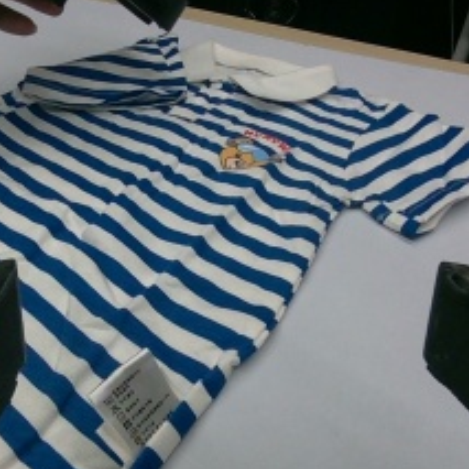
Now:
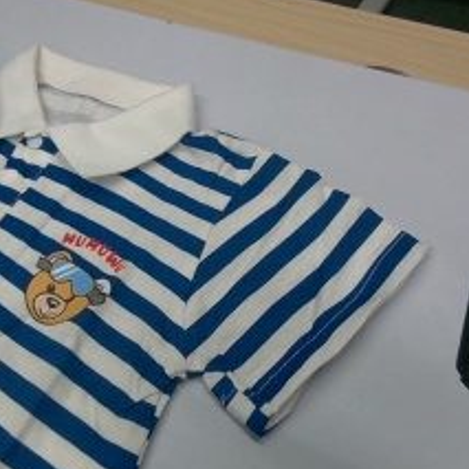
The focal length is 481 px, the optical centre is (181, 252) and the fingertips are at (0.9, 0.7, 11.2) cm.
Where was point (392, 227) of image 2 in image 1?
out of view
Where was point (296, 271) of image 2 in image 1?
[427, 162]
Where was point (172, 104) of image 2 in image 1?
[321, 71]
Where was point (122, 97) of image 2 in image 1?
[279, 70]
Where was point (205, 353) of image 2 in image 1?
[364, 192]
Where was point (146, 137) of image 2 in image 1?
[303, 87]
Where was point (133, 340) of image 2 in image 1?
[307, 180]
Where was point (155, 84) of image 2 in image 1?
[303, 66]
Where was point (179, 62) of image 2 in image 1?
[317, 62]
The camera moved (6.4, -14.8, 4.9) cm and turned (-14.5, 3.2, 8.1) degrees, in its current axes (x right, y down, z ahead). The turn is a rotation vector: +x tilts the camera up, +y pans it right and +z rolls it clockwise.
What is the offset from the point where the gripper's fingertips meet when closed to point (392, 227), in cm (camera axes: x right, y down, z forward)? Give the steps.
Match in image 1: out of view, so can't triangulate
Depth ≈ 22.0 cm
Right of the camera = (x - centre x) · depth / focal length = (392 - 181) · 22.0 / 481 = 9.7 cm
Down from the camera = (y - centre y) · depth / focal length = (227 - 252) · 22.0 / 481 = -1.1 cm
Offset = (right, down, depth) - fingertips = (9.7, -1.1, 22.0) - (0.9, 0.7, 11.2) = (8.8, -1.8, 10.8) cm
Between the fingers? no
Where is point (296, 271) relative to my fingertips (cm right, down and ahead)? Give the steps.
Match in image 1: (427, 162)
Lens distortion: small
With the camera's turn undone = (427, 162) rotated by (14.5, -3.2, -8.1) degrees = (390, -4)
Parallax in y = -4 - 271 = -275 px
Pixels from centre = -4 - 252 = -256 px
Depth = (focal length · move down - pixels from centre · move ahead) / parallax = (481 · (-14.8) - (-256) · 4.9) / (-275) = (-7118.8 - (-1254.4)) / (-275) = -5864.4 / (-275) = 21.3 cm
Right of the camera = (x - centre x) · depth / focal length = (296 - 181) · 21.3 / 481 = 5.1 cm
Down from the camera = (y - centre y) · depth / focal length = (271 - 252) · 21.3 / 481 = 0.8 cm
Offset = (right, down, depth) - fingertips = (5.1, 0.8, 21.3) - (0.9, 0.7, 11.2) = (4.2, 0.1, 10.1) cm
Between the fingers? no
